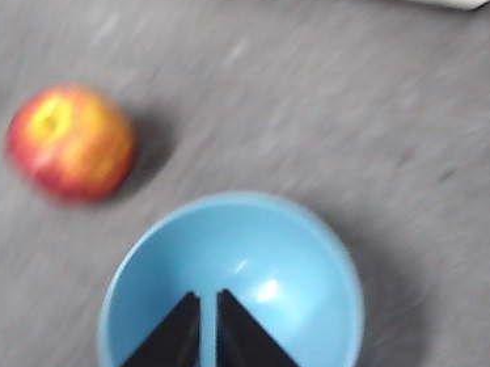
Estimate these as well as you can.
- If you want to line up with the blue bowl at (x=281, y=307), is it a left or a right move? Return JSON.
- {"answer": "right"}
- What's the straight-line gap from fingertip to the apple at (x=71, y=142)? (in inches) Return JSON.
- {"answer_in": 9.6}
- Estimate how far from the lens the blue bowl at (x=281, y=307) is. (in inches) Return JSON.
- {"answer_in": 12.2}
